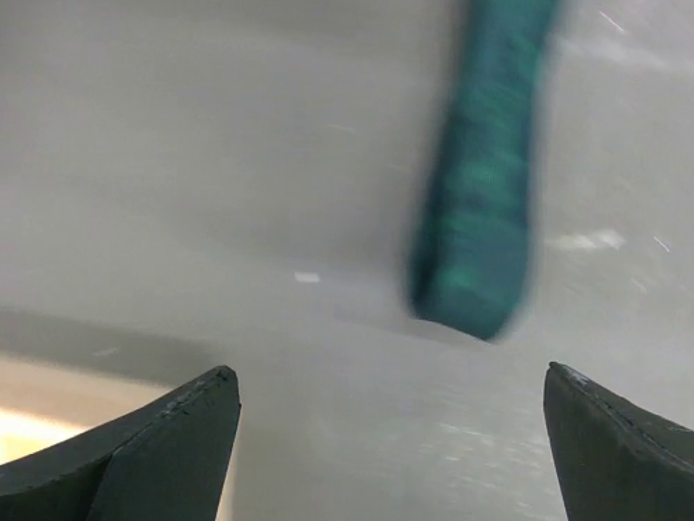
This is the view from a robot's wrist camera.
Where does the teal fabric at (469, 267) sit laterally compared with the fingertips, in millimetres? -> 27 mm right
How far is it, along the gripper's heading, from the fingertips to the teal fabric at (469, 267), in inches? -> 1.8 in
